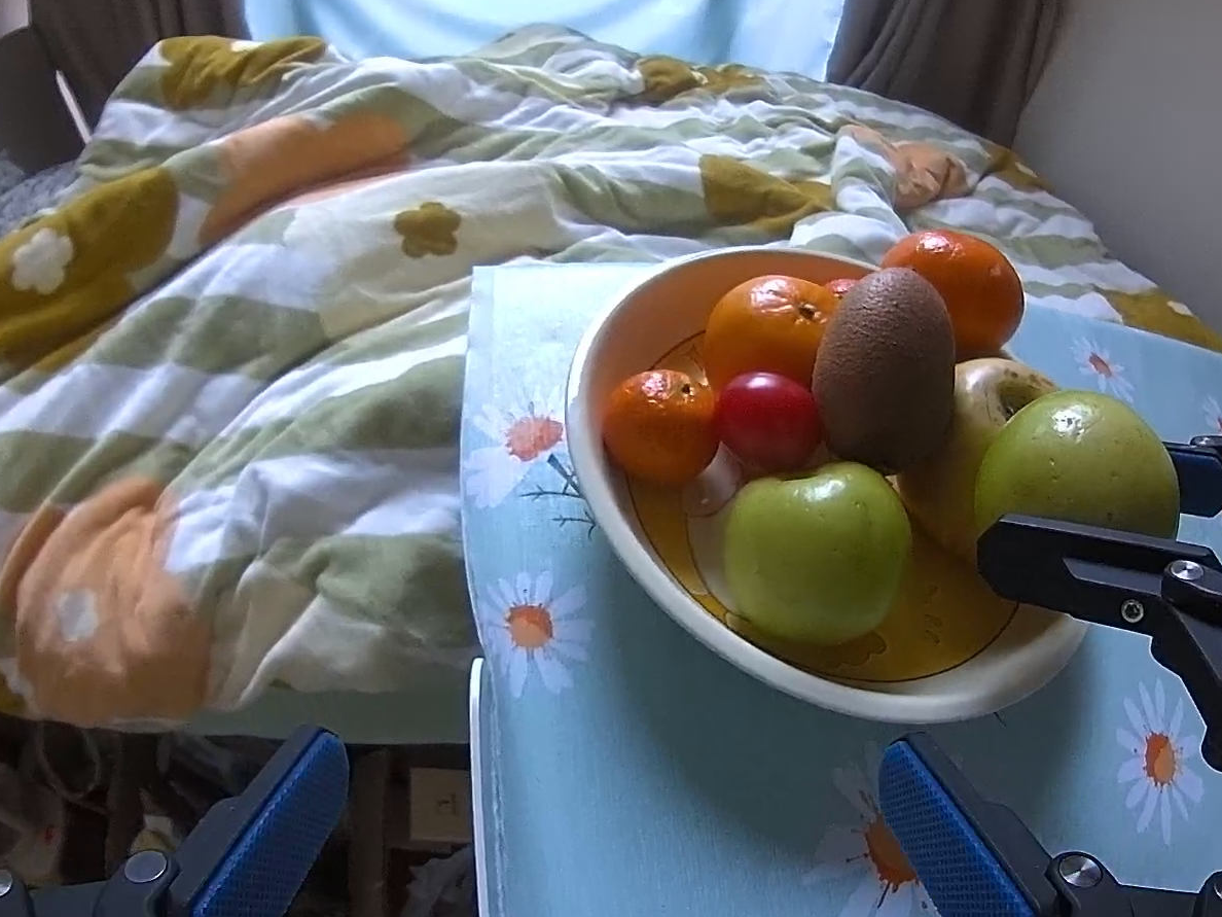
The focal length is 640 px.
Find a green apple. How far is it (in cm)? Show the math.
Position in the image: (817, 550)
Endpoints: (802, 477), (837, 644)
Size in pixels = √((837 − 802)² + (644 − 477)²) = 171 px
True size ≈ 4.4 cm
Depth = focal length × true size / size in pixels = 640 × 4.4 / 171 = 16.5 cm
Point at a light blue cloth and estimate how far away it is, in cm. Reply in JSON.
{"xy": [724, 901], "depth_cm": 15.3}
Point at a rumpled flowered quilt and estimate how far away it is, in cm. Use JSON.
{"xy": [211, 331], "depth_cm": 45.9}
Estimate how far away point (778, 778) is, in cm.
17.2
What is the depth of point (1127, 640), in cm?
20.2
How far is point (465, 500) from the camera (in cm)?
20.8
